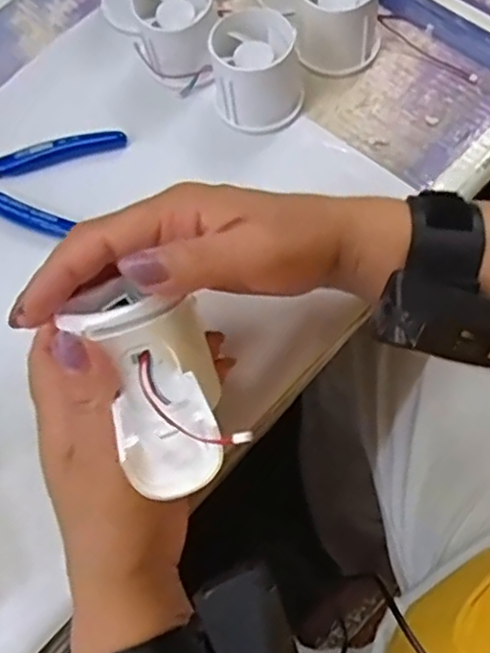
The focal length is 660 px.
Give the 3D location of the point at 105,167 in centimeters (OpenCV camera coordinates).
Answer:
(-8.8, -10.2, 43.0)

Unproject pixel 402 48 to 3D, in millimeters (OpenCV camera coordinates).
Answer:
(107, -188, 442)

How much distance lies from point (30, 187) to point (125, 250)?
17.6cm

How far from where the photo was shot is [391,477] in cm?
51.1

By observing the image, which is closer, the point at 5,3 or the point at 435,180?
the point at 435,180

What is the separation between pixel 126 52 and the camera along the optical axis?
0.458 meters

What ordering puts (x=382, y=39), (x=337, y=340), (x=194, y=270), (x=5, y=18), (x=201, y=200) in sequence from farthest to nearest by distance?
(x=5, y=18), (x=382, y=39), (x=337, y=340), (x=201, y=200), (x=194, y=270)

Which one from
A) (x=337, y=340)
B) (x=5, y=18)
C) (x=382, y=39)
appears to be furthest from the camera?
(x=5, y=18)

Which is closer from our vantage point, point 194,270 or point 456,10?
point 194,270

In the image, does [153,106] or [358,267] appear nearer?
[358,267]

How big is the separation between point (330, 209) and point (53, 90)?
0.254 m

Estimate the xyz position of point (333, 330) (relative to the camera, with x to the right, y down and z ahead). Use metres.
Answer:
(0.051, 0.002, 0.375)

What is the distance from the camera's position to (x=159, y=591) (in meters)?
0.289

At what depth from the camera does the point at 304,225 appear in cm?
28.0

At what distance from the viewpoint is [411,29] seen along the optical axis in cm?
44.4

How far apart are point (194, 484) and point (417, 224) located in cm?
16.2

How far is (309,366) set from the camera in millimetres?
372

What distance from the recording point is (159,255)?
25.4 cm

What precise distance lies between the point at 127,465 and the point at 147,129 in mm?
277

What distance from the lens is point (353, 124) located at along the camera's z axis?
1.384 feet

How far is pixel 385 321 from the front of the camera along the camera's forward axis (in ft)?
0.936

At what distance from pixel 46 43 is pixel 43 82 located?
0.126ft

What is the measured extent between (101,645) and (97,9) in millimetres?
413
